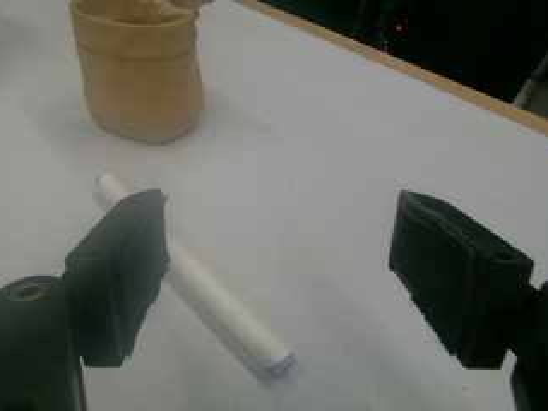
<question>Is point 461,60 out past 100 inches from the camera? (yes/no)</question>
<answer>No.</answer>
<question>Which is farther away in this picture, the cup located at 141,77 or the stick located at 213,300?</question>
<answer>The cup sits farther back.</answer>
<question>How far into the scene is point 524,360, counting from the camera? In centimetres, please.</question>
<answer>Point 524,360 sits about 6.7 centimetres away.</answer>
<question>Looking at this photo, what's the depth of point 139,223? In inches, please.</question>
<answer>About 3.1 inches from the camera.</answer>
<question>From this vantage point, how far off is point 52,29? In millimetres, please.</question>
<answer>Depth: 381 millimetres.</answer>
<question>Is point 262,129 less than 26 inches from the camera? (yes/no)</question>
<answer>Yes.</answer>
